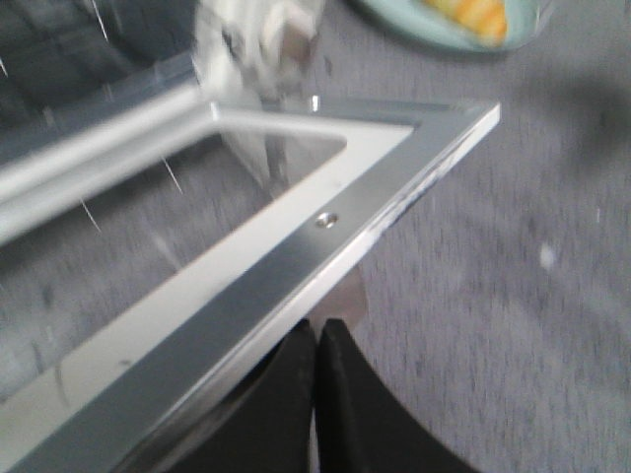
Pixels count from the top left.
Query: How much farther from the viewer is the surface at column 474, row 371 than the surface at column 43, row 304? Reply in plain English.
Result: How much farther the surface at column 474, row 371 is than the surface at column 43, row 304 from the camera: 1.3 in.
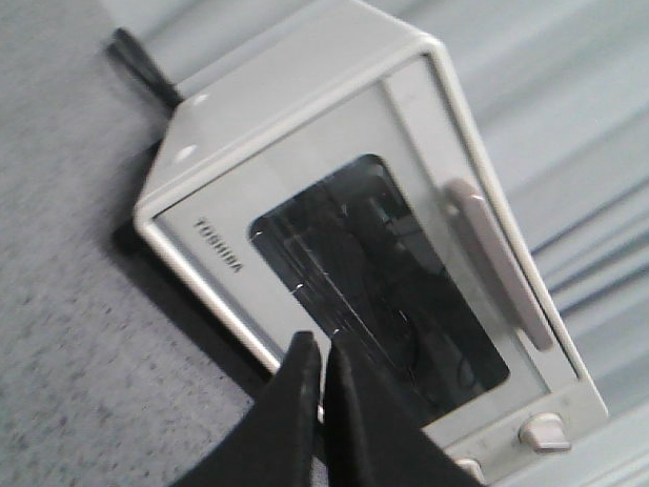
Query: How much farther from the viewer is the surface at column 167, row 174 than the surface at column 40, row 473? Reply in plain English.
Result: How much farther the surface at column 167, row 174 is than the surface at column 40, row 473 from the camera: 4.3 in.
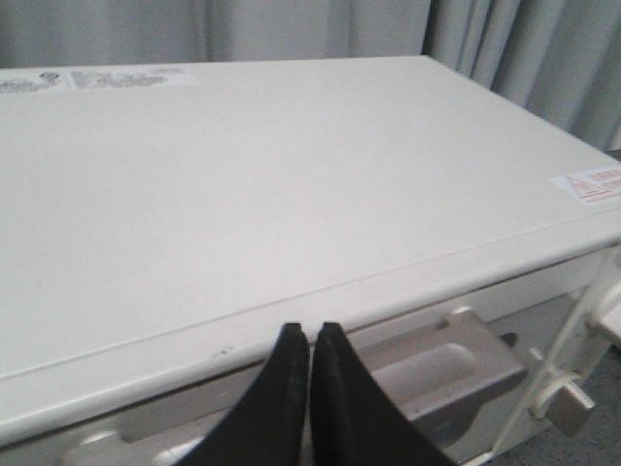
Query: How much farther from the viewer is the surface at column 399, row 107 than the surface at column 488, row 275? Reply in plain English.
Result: How much farther the surface at column 399, row 107 is than the surface at column 488, row 275 from the camera: 4.1 in.
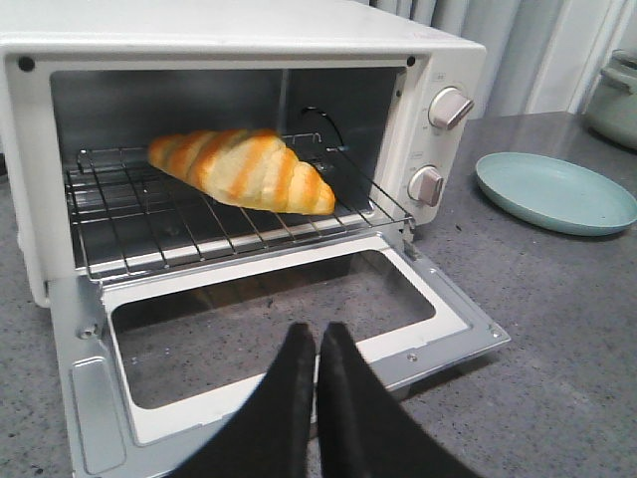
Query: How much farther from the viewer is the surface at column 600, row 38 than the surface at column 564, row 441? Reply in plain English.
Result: How much farther the surface at column 600, row 38 is than the surface at column 564, row 441 from the camera: 24.3 in.
